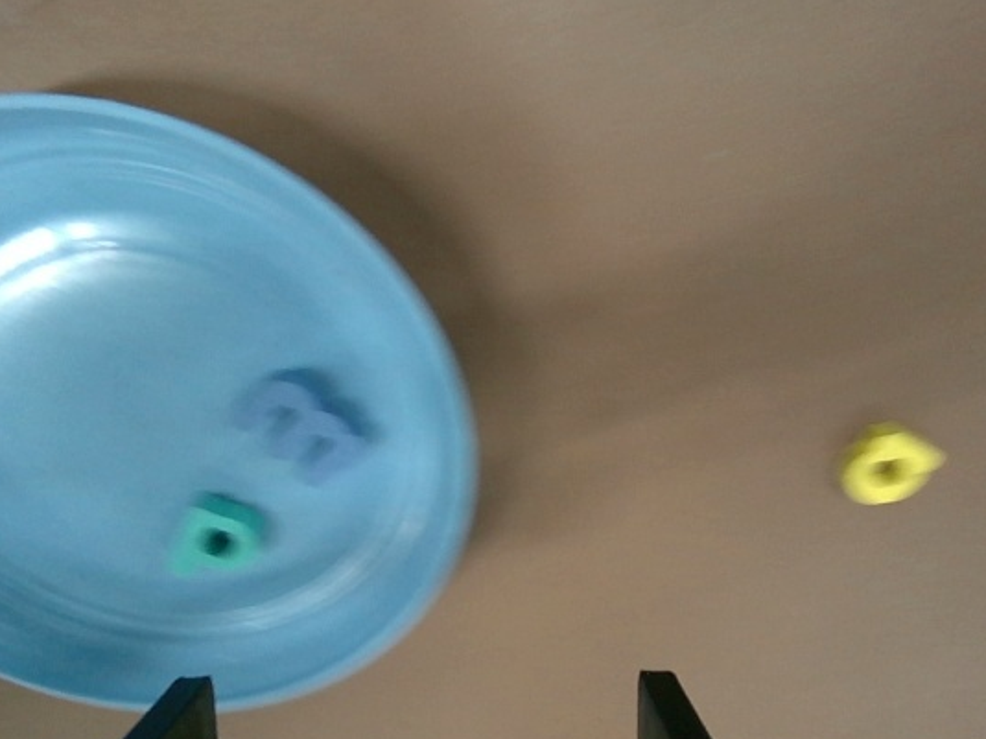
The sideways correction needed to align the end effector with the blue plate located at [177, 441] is 8.4 centimetres left.
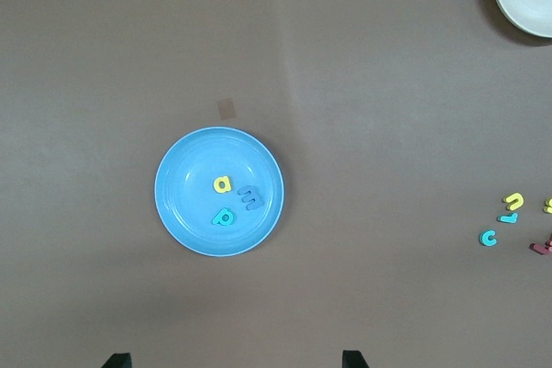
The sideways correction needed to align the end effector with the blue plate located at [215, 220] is 6.4 centimetres left.
